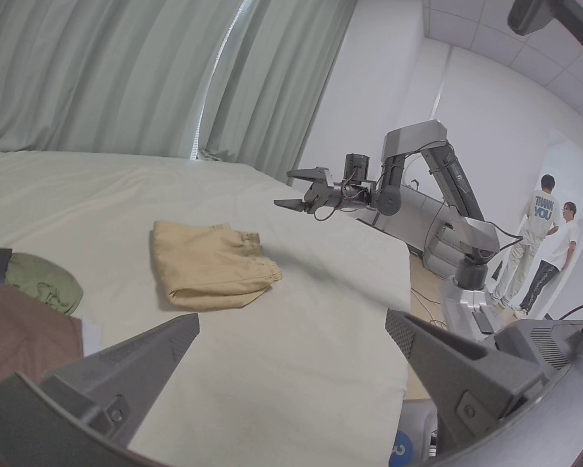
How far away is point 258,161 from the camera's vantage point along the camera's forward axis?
1.89m

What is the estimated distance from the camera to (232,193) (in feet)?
2.88

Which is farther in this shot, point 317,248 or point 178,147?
point 178,147

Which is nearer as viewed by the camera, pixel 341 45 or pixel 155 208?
pixel 155 208

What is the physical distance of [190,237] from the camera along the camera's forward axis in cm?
43.1

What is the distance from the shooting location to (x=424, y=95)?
197.3cm

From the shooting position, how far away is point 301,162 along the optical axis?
7.530ft

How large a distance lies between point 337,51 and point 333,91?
50.7 centimetres

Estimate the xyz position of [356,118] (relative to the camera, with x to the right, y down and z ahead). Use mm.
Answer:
(723, -1251, 1947)

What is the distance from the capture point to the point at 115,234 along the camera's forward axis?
358 millimetres

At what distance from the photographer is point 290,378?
262 millimetres

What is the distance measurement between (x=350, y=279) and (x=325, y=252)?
13.3 cm

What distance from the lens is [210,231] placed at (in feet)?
1.60

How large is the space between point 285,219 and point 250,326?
53.9cm

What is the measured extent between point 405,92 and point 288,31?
5.345ft

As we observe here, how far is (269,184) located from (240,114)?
64.6 centimetres

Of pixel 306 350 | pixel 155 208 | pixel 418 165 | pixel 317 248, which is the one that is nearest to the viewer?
pixel 306 350

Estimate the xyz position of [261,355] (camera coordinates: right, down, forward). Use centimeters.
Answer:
(-4.5, 18.7, 28.2)

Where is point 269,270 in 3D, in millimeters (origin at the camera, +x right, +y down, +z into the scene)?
(-45, 77, 412)

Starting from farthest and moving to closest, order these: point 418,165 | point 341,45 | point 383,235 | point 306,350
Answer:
1. point 418,165
2. point 341,45
3. point 383,235
4. point 306,350

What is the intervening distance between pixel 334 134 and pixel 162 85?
1.77 meters

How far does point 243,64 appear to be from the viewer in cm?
109.9

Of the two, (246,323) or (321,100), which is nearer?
(246,323)
